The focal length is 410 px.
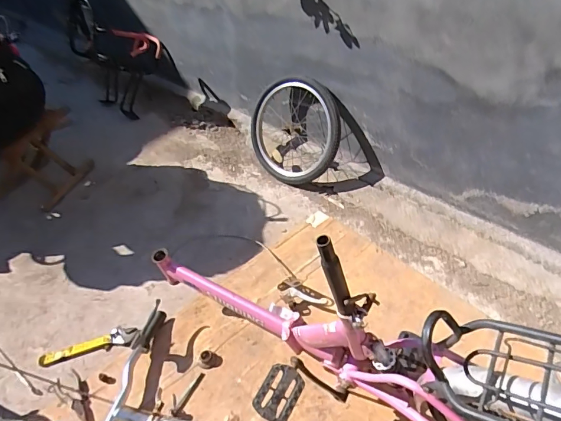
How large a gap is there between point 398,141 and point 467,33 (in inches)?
16.68

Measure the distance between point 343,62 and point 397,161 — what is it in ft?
1.310

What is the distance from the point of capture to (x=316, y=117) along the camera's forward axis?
1539mm

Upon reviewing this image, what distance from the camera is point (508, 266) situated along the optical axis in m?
1.237

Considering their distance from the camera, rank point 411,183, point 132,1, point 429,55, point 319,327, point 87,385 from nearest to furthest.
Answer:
point 319,327 → point 87,385 → point 429,55 → point 411,183 → point 132,1

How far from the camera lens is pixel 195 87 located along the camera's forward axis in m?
1.946

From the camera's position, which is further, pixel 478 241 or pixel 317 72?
pixel 317 72

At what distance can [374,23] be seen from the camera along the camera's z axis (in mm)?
1179

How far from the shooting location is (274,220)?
1480 millimetres

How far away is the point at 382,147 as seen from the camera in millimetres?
1447

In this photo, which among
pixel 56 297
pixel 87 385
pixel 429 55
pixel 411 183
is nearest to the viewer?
pixel 87 385

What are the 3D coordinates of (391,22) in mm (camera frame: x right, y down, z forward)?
(330, -558, 1146)

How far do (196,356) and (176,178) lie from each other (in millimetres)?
787

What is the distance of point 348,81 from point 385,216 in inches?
19.88

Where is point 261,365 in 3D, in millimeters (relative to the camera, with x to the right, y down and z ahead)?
(-43, 391, 1088)

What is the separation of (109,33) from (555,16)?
1626 millimetres

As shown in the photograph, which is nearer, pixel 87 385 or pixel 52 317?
pixel 87 385

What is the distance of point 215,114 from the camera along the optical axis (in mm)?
1948

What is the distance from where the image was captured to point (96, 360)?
1.134 metres

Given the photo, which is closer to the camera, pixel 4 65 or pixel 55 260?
pixel 4 65

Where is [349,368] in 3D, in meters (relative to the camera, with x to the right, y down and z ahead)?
(0.151, 0.336, 0.904)

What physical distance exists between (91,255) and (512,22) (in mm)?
1450

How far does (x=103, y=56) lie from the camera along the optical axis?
70.43 inches
